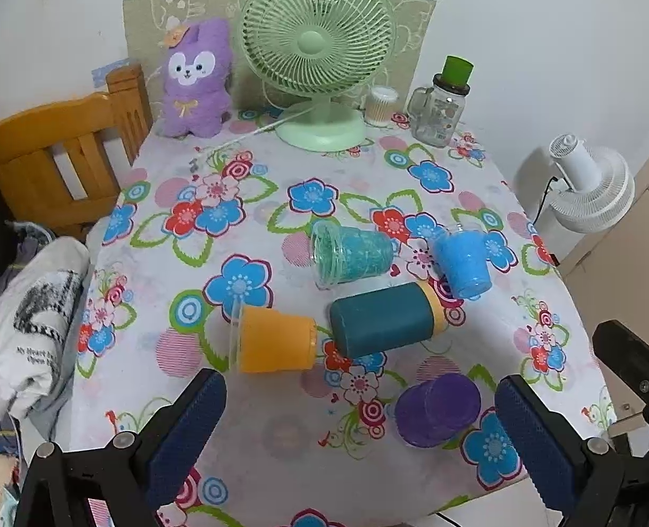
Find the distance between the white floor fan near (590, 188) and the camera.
24.7 inches.
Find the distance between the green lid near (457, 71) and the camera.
18.5 inches.
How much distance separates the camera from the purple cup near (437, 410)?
9.2 inches.
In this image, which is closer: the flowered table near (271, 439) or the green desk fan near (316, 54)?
The flowered table.
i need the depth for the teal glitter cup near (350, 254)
13.5 inches.
